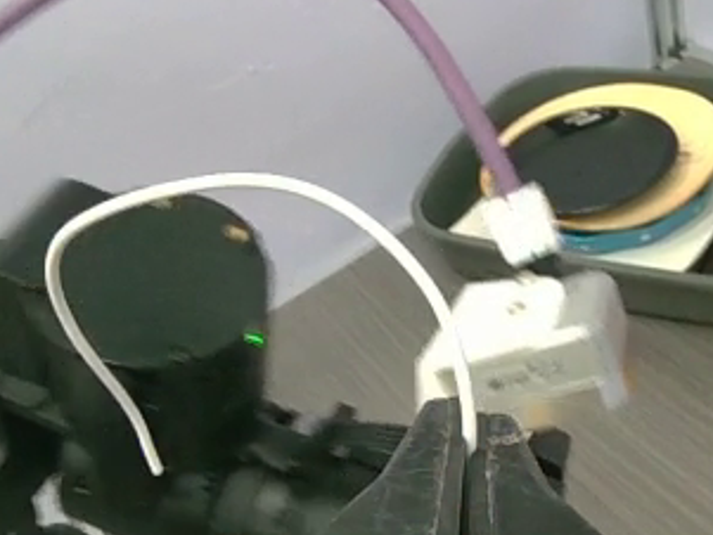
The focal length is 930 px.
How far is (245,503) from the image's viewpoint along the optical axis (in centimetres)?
25.3

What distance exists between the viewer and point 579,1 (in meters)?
0.923

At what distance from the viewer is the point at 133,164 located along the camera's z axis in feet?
2.596

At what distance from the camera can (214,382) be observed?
0.733 feet

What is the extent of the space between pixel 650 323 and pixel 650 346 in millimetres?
24

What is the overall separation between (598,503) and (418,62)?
1.512 ft

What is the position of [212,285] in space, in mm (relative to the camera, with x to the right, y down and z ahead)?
(-33, 5, 226)

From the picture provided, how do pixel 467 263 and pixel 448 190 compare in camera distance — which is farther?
pixel 448 190

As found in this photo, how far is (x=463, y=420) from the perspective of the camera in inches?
5.25

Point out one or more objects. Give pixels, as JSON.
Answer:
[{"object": "white cable", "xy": [280, 183]}]

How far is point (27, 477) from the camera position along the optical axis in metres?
0.285

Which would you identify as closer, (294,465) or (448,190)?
(294,465)

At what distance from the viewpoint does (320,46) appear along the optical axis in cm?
81.9

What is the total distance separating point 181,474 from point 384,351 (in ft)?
1.625

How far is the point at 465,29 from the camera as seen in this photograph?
2.879 ft

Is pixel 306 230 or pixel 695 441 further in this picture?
pixel 306 230

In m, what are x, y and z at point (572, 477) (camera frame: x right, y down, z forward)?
(0.142, 0.138, 0.593)

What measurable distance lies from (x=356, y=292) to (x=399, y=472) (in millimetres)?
702
